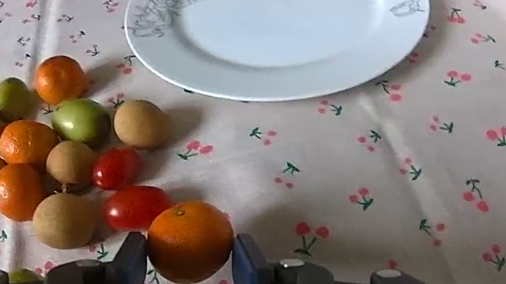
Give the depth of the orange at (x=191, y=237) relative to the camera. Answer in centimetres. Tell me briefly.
The z-distance from the camera to the orange at (x=191, y=237) is 13.3 cm.
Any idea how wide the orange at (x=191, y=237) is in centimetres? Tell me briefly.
The orange at (x=191, y=237) is approximately 2.7 cm in width.
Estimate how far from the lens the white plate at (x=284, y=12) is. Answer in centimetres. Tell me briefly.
The depth of the white plate at (x=284, y=12) is 28.6 cm.
